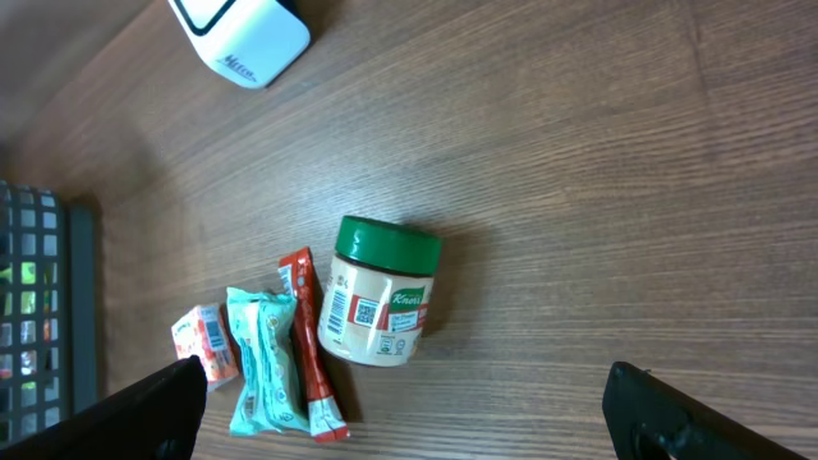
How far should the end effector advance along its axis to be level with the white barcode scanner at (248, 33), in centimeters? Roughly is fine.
about 30 cm
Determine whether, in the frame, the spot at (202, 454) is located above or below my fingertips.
below
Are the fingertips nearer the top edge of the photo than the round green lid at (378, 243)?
no
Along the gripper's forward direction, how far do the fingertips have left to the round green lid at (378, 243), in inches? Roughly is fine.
about 6 in
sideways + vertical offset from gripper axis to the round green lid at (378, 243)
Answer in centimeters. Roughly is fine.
2 cm to the left / 4 cm down
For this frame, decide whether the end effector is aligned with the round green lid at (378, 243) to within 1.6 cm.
no
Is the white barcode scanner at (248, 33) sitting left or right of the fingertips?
left
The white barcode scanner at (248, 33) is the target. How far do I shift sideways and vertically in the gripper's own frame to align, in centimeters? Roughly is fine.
13 cm to the left / 8 cm up
